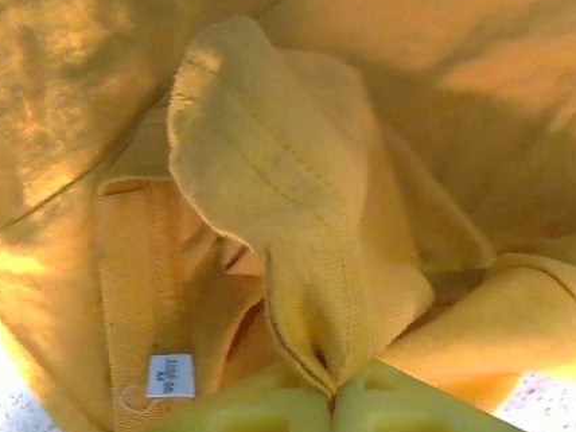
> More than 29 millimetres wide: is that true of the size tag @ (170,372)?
no
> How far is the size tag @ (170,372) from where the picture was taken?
0.174 metres
